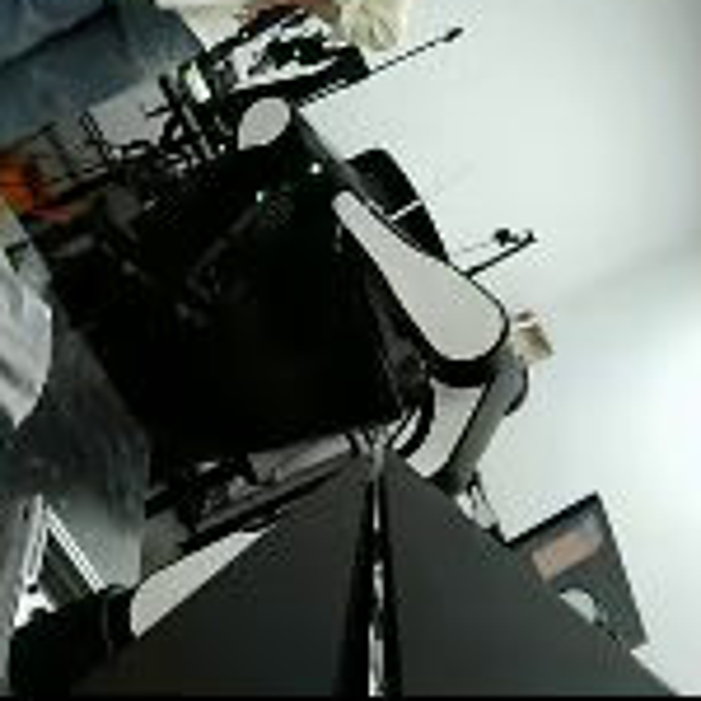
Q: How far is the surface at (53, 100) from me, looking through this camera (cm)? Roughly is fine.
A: I'd say 244 cm.
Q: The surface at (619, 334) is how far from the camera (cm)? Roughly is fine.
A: It's 501 cm away.
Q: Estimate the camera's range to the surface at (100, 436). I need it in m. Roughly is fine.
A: It's roughly 1.17 m from the lens.
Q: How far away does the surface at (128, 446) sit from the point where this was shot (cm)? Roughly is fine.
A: The camera is 125 cm from the surface at (128, 446).
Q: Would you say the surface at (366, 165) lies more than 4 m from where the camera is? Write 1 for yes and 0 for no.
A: 0
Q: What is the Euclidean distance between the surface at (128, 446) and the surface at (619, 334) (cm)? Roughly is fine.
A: Somewhere around 404 cm.
